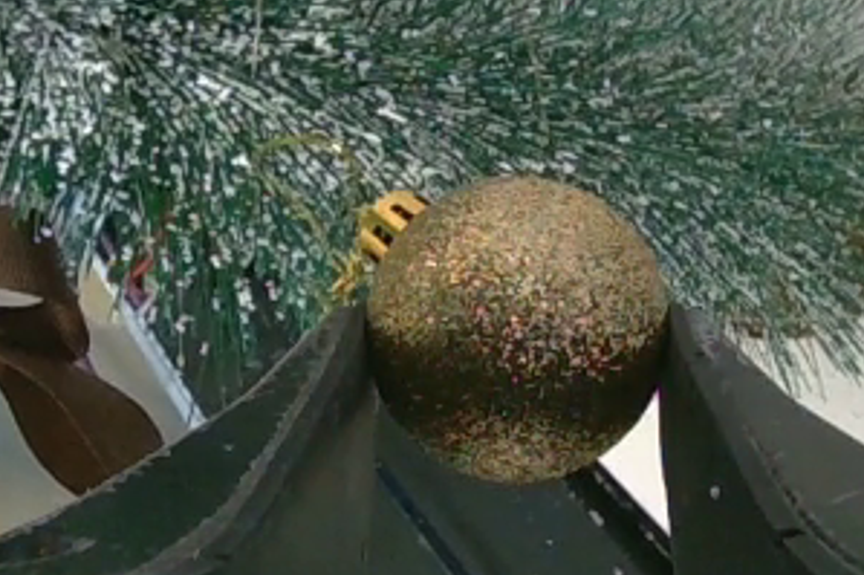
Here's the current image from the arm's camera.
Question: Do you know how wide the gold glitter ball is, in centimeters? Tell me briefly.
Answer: About 3.6 centimetres across.

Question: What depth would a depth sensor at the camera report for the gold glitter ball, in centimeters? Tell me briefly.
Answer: The gold glitter ball sits about 12.9 centimetres away.

